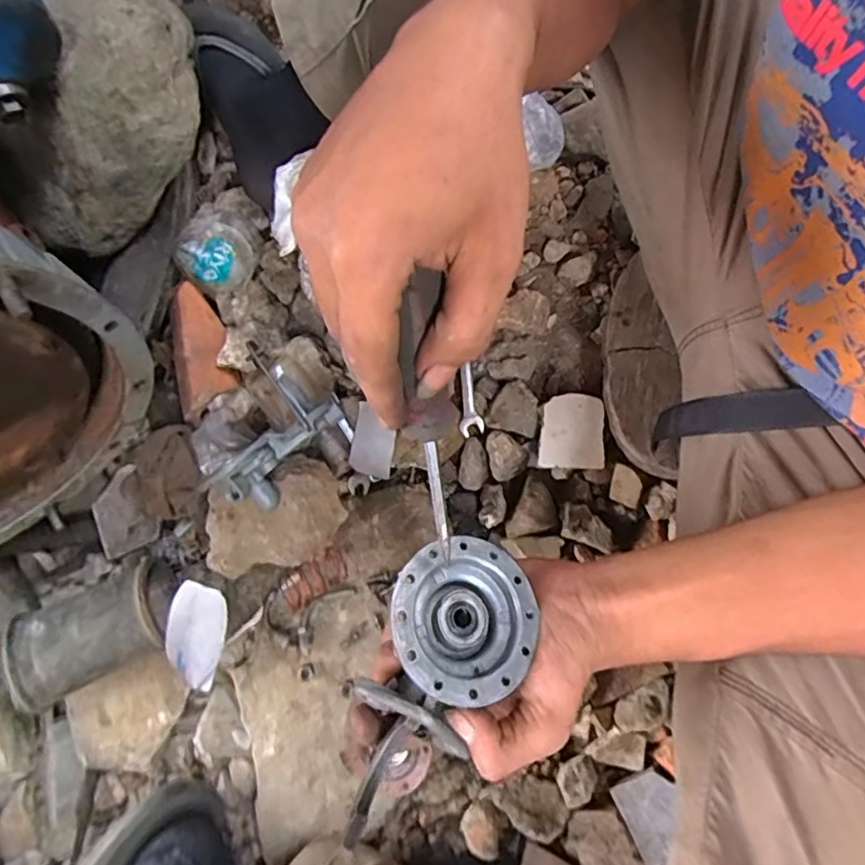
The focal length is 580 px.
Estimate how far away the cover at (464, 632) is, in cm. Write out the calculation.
Endpoints: (464, 536), (464, 708)
True size ≈ 9.1 cm
Size in the image = 708 - 536 = 172 px
Depth = focal length · true size / size in the image = 580 · 9.1 / 172 = 30.7 cm
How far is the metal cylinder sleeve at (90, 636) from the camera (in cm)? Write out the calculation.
Endpoints: (2, 676), (179, 583)
True size ≈ 17.4 cm
Size in the image = √((179 - 2)² + (676 - 583)²) = 200 px
Depth = focal length · true size / size in the image = 580 · 17.4 / 200 = 50.5 cm
